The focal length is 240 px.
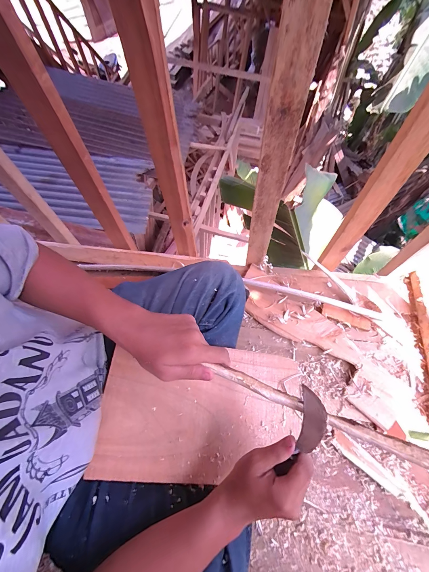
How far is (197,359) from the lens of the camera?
28.7 centimetres

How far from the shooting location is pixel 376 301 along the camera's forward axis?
2.122 ft

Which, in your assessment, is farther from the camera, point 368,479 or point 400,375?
point 400,375

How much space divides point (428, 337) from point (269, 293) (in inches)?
14.89

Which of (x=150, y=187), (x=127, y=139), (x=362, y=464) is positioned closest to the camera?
(x=362, y=464)

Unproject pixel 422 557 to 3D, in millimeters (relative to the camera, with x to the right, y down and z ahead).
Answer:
(371, 484, 431)

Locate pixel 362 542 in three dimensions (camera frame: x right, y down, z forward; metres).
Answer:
(0.271, 0.469, 0.442)

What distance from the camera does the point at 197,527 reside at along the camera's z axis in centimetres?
28.7

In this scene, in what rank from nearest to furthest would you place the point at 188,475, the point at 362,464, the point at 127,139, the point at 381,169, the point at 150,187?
the point at 188,475 < the point at 381,169 < the point at 362,464 < the point at 150,187 < the point at 127,139

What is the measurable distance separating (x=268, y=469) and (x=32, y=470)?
25.3cm

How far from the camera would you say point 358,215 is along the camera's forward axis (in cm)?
50.0

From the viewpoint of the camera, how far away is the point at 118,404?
37.8 centimetres

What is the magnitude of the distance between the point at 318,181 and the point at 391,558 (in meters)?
1.016

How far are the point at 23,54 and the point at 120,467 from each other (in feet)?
2.005

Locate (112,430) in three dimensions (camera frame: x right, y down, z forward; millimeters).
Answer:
(-154, 218, 364)

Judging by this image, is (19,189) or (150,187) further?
(150,187)

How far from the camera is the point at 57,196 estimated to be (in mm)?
1964

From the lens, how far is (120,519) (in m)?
0.338

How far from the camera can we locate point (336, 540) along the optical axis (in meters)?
0.446

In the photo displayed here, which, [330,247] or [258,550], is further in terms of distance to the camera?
[330,247]

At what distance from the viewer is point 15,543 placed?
217mm

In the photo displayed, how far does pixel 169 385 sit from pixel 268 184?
1.330 ft

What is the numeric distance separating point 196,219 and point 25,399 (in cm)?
195.8
